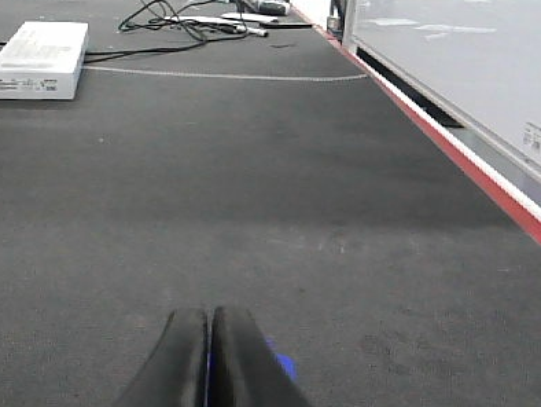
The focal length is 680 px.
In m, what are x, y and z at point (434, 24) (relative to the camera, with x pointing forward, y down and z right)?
(1.135, -0.293, 0.266)

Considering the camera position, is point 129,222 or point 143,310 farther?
point 129,222

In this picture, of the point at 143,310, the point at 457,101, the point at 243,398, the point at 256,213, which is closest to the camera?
the point at 243,398

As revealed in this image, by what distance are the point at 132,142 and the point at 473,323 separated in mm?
514

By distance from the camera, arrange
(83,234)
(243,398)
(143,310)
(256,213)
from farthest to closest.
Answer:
(256,213) → (83,234) → (143,310) → (243,398)

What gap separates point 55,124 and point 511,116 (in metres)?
0.593

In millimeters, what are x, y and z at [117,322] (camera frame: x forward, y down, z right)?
(472, 84, -107)

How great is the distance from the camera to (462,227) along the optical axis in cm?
68.0

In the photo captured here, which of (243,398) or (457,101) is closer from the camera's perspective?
(243,398)

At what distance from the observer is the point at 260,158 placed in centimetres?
84.3

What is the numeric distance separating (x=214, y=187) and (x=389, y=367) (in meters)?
0.341

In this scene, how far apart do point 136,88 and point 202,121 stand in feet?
0.799

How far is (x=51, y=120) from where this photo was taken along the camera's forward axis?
945 millimetres

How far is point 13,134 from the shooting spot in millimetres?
870

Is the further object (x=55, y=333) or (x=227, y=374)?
(x=55, y=333)

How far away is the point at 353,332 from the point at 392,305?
53 millimetres

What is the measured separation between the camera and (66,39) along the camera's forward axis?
4.281ft

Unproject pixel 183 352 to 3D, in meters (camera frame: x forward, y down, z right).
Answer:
(0.106, 0.023, -0.014)

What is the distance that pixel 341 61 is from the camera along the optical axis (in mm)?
1540

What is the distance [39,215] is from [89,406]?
0.951ft

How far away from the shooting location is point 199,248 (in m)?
0.595

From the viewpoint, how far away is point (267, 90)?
4.025ft

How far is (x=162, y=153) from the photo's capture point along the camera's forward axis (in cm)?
83.9
